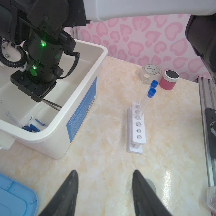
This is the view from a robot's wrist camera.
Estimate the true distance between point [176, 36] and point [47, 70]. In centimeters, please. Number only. 60
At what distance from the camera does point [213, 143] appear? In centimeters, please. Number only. 39
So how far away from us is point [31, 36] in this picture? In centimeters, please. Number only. 19
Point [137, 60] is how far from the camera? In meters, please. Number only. 0.71
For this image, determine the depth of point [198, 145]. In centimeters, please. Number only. 40
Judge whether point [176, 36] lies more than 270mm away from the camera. yes
